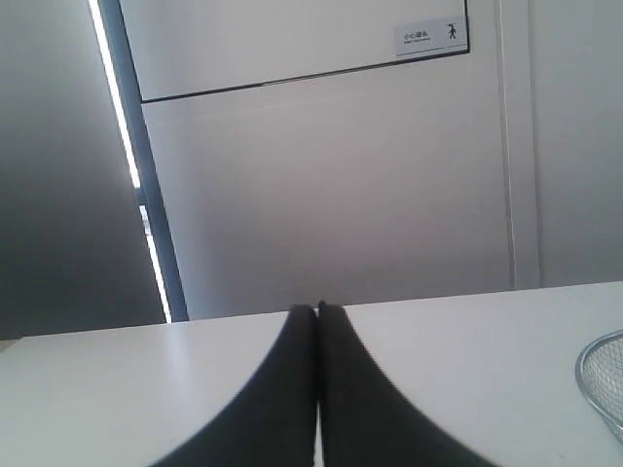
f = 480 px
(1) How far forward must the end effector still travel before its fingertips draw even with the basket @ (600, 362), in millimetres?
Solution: around 251 millimetres
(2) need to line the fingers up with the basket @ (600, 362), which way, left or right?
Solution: right
